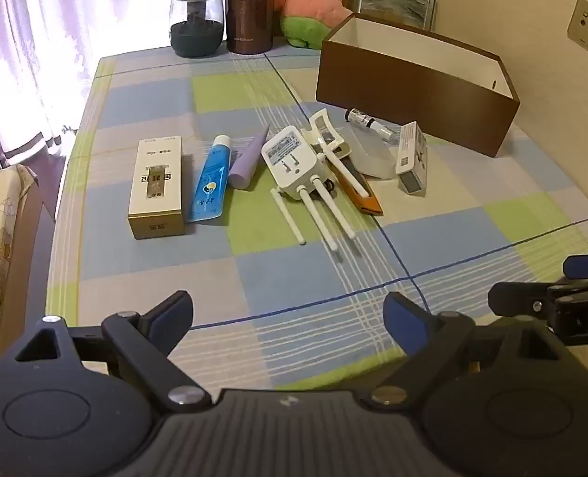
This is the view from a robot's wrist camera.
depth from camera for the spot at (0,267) 60.8 centimetres
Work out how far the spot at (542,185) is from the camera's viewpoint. 49.2 centimetres
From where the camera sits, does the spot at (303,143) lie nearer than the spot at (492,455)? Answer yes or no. no
